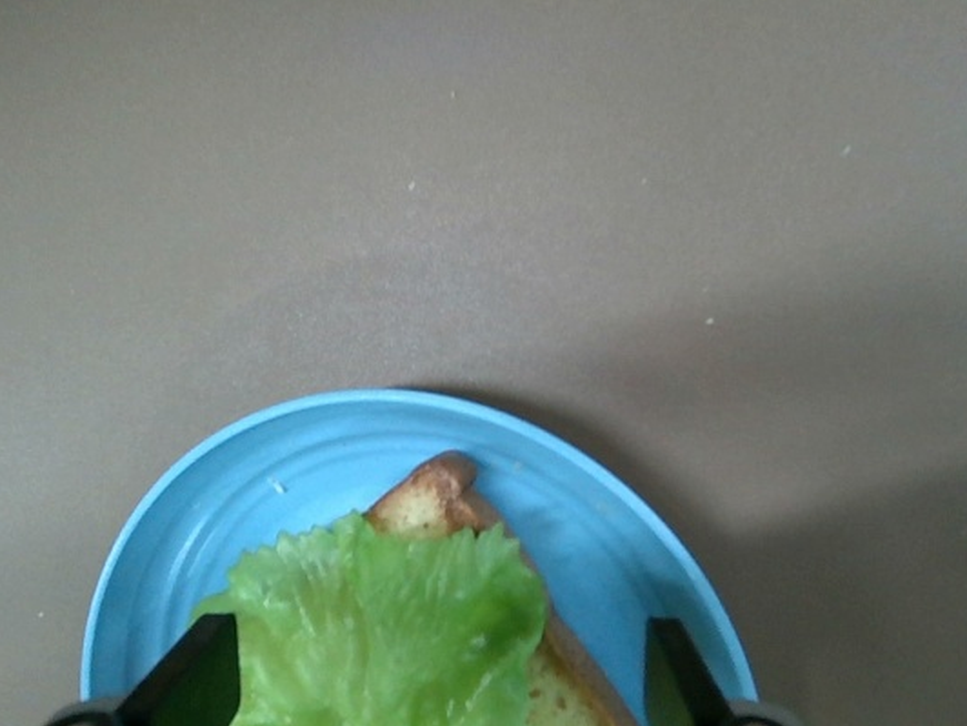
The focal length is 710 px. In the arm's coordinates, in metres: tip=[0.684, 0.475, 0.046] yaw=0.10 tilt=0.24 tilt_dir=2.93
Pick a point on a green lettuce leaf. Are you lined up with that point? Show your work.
Green lettuce leaf: pixel (388, 645)
Spot straight below the gripper: (466, 610)
Offset right in the image ≈ -0.019 m
Offset up in the image ≈ -0.008 m
Image right, in the arm's axes = (cos(yaw), sin(yaw)) = (cos(0.10), sin(0.10)) = (0.995, 0.100)
Image up, in the arm's axes = (-sin(yaw), cos(yaw)) = (-0.100, 0.995)
Move = offset right * image right + offset up * image up = -0.019 * (0.995, 0.100) + (-0.008) * (-0.100, 0.995) = (-0.018, -0.010) m
Target = tip + move = (0.684, 0.475) + (-0.018, -0.010) = (0.666, 0.465) m
Distance to move = sqrt((-0.018)^2 + (-0.010)^2) = 0.021 m
Lined up (within 0.02 m)? 0.021 >= 0.02, so no
